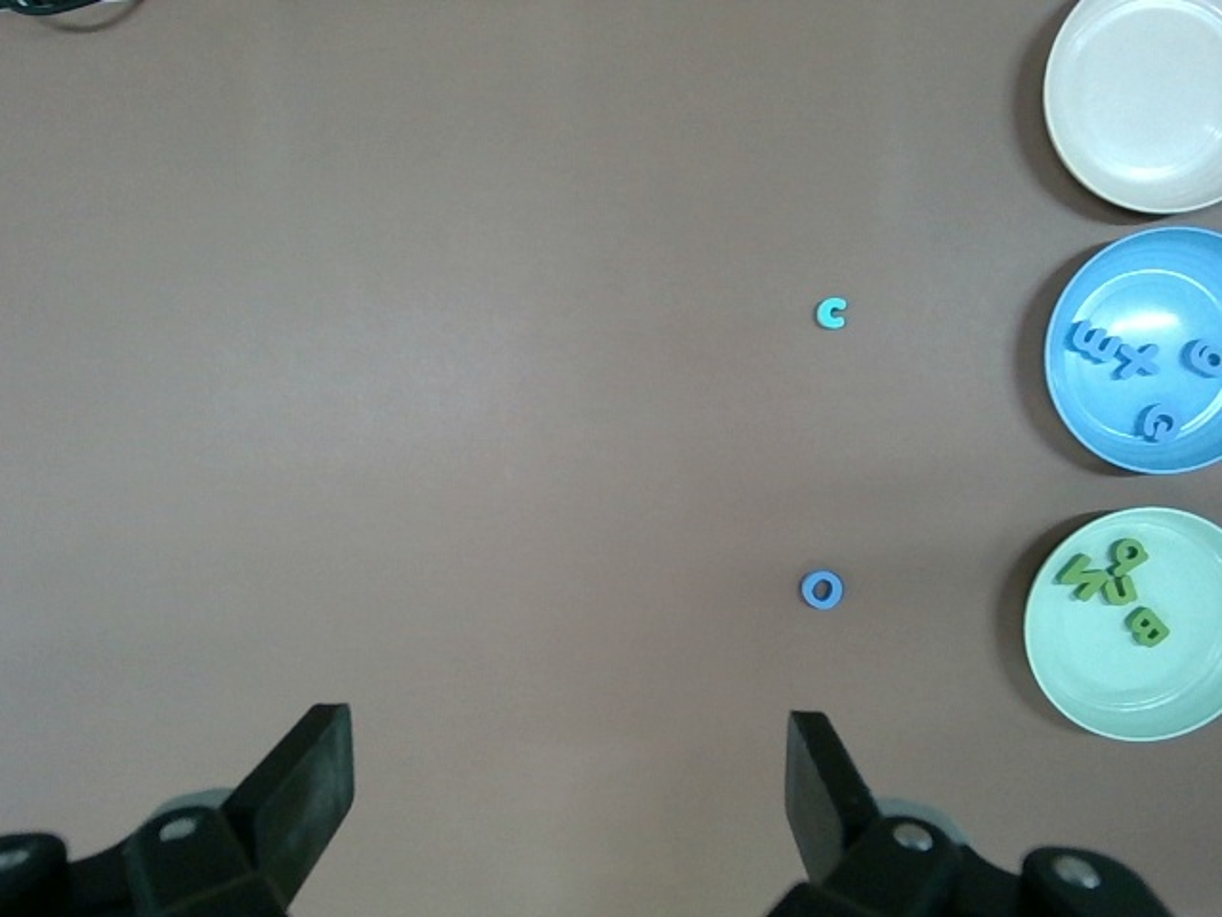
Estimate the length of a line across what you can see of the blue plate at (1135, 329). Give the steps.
Actual size ≈ 18.9 cm
Opposite edges: (1133, 235), (1133, 469)
Size in the image = 469 − 235 = 234 px
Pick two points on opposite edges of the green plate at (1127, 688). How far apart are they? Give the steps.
Actual size ≈ 19.4 cm
Opposite edges: (1123, 511), (1123, 738)
Size in the image = 738 − 511 = 227 px
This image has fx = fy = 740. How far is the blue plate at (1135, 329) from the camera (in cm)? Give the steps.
Depth = focal length × actual size / size in the image = 740 × 18.9 / 234 = 59.8 cm
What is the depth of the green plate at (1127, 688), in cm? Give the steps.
Depth = focal length × actual size / size in the image = 740 × 19.4 / 227 = 63.2 cm
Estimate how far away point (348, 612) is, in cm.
65.2
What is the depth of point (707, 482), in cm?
63.6
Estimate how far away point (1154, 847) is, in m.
0.649
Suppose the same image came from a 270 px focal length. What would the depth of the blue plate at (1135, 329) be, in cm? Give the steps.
Depth = focal length × actual size / size in the image = 270 × 18.9 / 234 = 21.8 cm
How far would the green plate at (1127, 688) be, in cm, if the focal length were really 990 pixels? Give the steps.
Depth = focal length × actual size / size in the image = 990 × 19.4 / 227 = 84.6 cm
